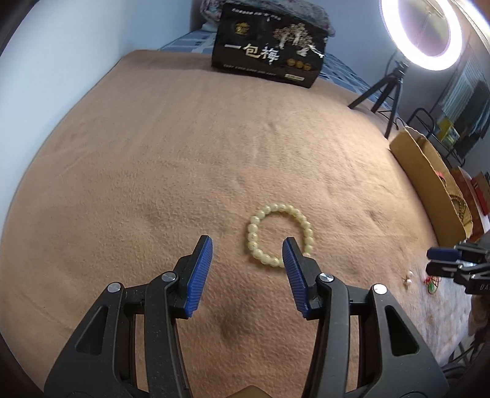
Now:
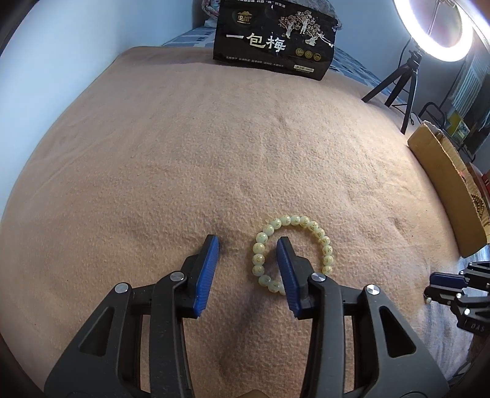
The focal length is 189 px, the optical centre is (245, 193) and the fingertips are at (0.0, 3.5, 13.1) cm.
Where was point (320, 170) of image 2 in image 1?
[303, 169]
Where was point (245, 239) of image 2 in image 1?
[242, 221]
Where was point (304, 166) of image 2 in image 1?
[290, 165]
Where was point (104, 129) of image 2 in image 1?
[115, 129]
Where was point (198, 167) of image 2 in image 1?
[202, 164]
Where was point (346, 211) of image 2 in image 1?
[325, 203]
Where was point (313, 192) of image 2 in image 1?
[297, 187]
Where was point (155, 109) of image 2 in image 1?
[160, 112]
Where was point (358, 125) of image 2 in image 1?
[341, 130]
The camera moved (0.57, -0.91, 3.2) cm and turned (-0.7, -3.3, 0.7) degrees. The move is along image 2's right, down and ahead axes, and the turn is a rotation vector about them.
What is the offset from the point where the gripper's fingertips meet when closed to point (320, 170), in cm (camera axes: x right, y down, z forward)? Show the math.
Same point in image 1: (303, 169)
Lens distortion: small
Corrected for the turn = (303, 169) rotated by (0.7, 3.3, -0.7) degrees = (315, 165)
Disparity in x = 315 - 320 = -5 px, too small to triangulate
Depth ≈ 17.0 cm
Right of the camera ≈ 7.1 cm
Down from the camera ≈ -2.2 cm
From the fingertips = (right, down, depth) - fingertips = (7.1, -2.2, 17.0) - (0.0, 3.5, 13.1) = (7.1, -5.7, 3.9) cm
Between the fingers? no
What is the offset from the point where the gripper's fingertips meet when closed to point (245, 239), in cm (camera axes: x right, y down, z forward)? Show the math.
Same point in image 1: (242, 221)
Lens distortion: small
Corrected for the turn = (242, 221) rotated by (0.7, 3.3, -0.7) degrees = (253, 219)
Disparity in y = 219 - 239 = -20 px
Pixels from centre = 219 - 193 = 26 px
Depth = (focal length * move down - pixels from centre * move ahead) / disparity = (189 * (-0.91) - 26 * 3.2) / (-20) = (-171.99 - 83.2) / (-20) = -255.19 / (-20) = 12.8 cm
Right of the camera = (x - centre x) * depth / focal length = (245 - 245) * 12.8 / 189 = 0.0 cm
Down from the camera = (y - centre y) * depth / focal length = (239 - 193) * 12.8 / 189 = 3.1 cm
From the fingertips = (right, down, depth) - fingertips = (0.0, 3.1, 12.8) - (0.0, 3.5, 13.1) = (0.0, -0.4, -0.3) cm
Between the fingers? yes
